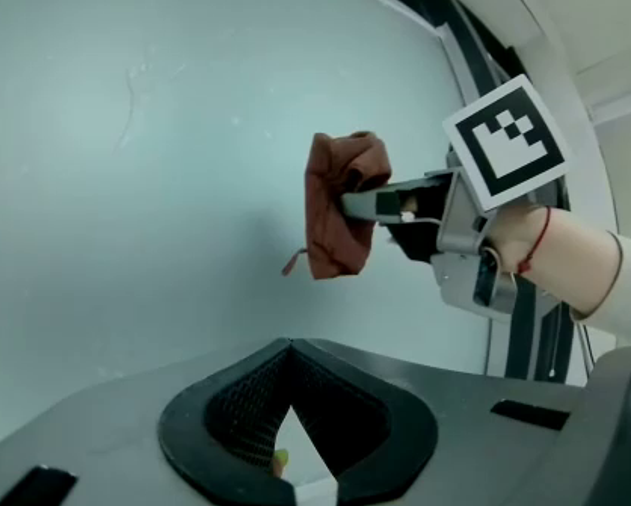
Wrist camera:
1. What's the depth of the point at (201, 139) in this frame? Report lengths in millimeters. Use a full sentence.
In this image, the depth of the point at (201, 139) is roughly 248 millimeters.
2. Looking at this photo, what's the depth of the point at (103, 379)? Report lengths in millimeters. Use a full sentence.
The distance between the lens and the point at (103, 379) is 190 millimeters.
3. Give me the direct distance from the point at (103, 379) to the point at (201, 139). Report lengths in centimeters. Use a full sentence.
The vector from the point at (103, 379) to the point at (201, 139) has a length of 33 centimeters.
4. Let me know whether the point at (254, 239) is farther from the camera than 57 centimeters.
Nope
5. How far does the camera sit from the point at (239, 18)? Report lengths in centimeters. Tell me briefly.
The depth of the point at (239, 18) is 27 centimeters.
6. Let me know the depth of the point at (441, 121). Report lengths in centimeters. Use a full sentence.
The camera is separated from the point at (441, 121) by 49 centimeters.
